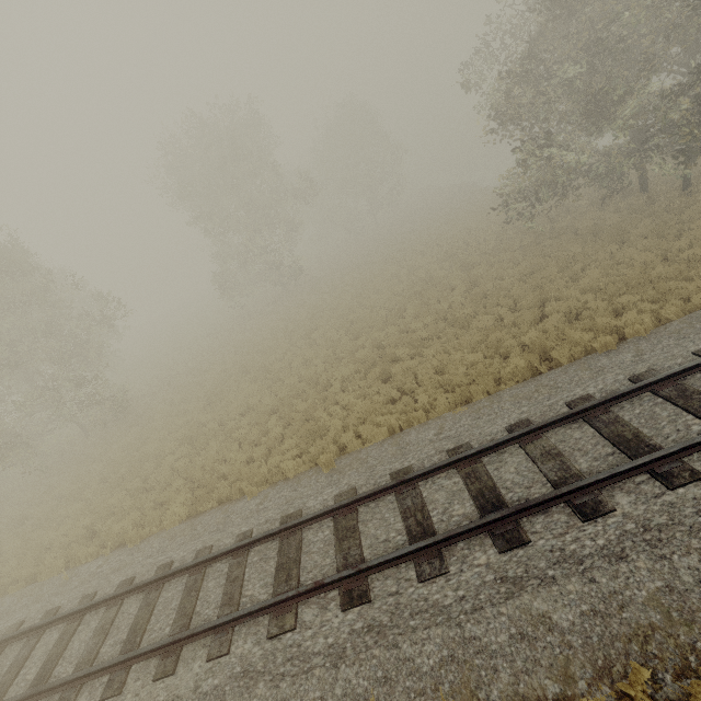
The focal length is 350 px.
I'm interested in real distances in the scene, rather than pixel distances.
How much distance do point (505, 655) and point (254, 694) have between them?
153 inches

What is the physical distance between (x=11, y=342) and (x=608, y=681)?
2106cm

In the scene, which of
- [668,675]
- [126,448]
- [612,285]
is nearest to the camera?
[668,675]

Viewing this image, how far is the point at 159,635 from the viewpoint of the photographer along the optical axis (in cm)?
690

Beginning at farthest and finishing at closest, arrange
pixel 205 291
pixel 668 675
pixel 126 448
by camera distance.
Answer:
pixel 205 291, pixel 126 448, pixel 668 675

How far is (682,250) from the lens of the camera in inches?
471

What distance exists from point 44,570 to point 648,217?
2590cm

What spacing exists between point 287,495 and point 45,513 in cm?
1202

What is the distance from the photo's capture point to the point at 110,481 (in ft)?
45.2

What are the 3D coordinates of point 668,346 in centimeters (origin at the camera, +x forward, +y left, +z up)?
(808, -733, 9)

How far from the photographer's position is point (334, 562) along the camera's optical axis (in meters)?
6.70

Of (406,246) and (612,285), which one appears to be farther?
(406,246)

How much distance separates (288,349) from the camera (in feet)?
62.2

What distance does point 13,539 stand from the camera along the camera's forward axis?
12.8 metres

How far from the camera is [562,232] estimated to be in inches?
685

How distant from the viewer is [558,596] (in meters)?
4.98

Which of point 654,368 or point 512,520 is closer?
point 512,520

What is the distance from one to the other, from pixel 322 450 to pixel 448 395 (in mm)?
4043

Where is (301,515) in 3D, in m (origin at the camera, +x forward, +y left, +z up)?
(8.05, 1.12, -3.78)

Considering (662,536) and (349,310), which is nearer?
(662,536)

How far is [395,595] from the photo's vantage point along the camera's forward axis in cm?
573
